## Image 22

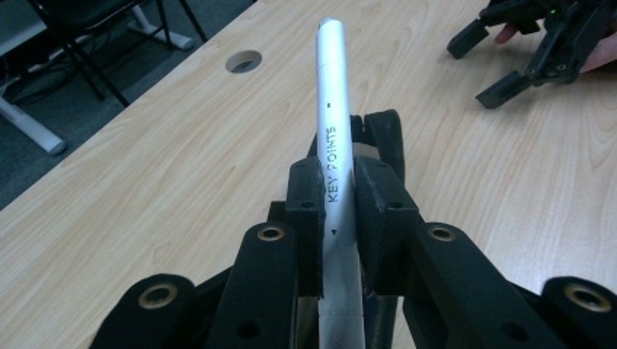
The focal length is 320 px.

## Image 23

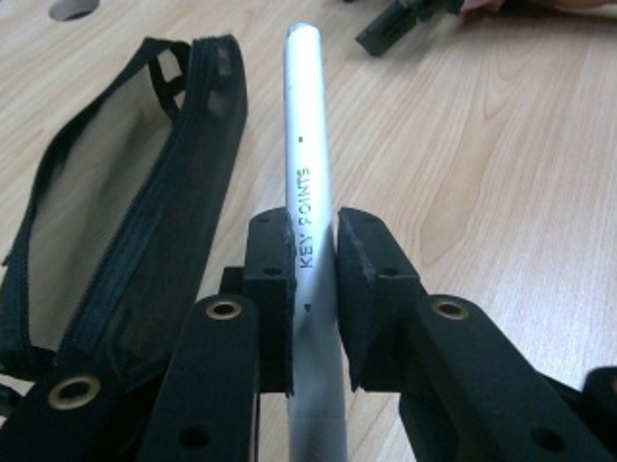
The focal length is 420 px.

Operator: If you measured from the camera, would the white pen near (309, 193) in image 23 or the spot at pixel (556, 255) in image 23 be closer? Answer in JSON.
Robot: {"estimate": "white pen near (309, 193) in image 23"}
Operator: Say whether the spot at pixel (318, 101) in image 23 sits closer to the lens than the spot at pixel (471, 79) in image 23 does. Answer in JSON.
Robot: {"estimate": true}
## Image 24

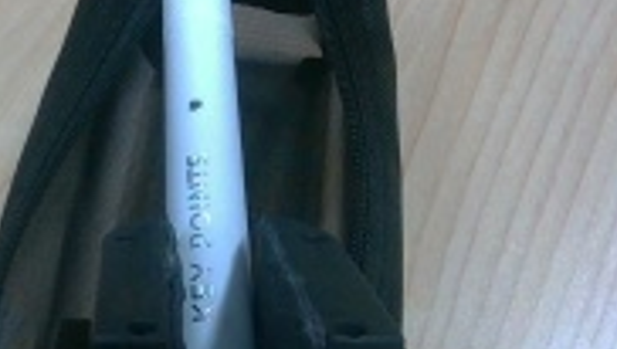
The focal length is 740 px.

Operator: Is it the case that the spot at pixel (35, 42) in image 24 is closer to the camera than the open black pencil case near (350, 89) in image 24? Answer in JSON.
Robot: {"estimate": false}
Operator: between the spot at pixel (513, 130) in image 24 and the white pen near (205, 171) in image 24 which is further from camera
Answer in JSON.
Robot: {"estimate": "spot at pixel (513, 130) in image 24"}
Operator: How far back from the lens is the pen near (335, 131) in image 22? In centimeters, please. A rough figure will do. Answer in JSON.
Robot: {"estimate_cm": 11}
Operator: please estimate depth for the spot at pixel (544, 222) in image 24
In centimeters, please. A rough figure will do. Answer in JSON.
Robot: {"estimate_cm": 21}
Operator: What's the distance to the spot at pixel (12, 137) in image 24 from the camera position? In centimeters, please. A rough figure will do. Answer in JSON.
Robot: {"estimate_cm": 21}
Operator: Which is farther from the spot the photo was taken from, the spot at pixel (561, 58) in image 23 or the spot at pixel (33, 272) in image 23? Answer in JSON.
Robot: {"estimate": "spot at pixel (561, 58) in image 23"}
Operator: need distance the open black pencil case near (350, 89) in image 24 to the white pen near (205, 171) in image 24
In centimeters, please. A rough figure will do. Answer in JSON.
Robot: {"estimate_cm": 4}
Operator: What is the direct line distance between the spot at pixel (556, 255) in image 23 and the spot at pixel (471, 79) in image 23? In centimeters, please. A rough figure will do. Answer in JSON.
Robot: {"estimate_cm": 15}
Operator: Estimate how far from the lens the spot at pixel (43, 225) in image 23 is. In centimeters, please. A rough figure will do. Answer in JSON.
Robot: {"estimate_cm": 17}
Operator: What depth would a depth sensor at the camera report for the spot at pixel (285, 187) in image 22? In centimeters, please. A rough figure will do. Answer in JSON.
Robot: {"estimate_cm": 29}
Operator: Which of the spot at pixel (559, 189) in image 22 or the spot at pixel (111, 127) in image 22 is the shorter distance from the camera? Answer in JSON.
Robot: {"estimate": "spot at pixel (559, 189) in image 22"}
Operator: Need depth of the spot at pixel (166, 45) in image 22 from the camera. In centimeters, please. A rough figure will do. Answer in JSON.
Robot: {"estimate_cm": 159}
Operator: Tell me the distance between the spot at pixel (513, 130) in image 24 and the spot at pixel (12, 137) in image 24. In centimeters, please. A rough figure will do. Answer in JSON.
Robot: {"estimate_cm": 14}
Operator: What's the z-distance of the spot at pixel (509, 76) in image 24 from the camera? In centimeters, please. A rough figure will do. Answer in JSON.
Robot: {"estimate_cm": 24}
